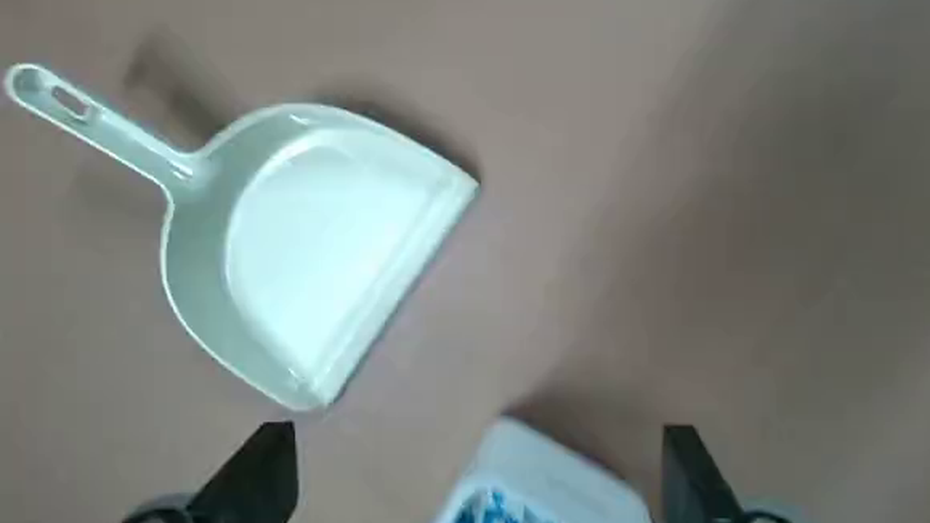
What's the z-distance of the handle from the camera? [inches] No need to be exact.
Looks like 17 inches.
Wider than 2 inches? I mean the handle. (yes/no)
no
